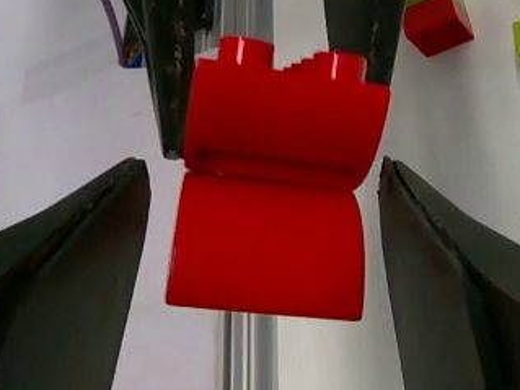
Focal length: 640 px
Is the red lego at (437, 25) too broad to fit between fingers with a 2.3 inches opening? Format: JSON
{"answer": false}
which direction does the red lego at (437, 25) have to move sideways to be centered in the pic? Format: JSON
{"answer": "left"}
